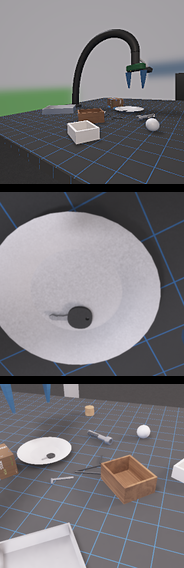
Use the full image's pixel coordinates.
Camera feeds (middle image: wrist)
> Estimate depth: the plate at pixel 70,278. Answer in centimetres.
~23.9 cm
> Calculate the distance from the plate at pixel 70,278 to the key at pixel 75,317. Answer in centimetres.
~4.3 cm
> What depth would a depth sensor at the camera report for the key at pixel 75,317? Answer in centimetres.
~25.4 cm
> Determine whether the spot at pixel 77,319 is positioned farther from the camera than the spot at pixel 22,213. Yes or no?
Yes
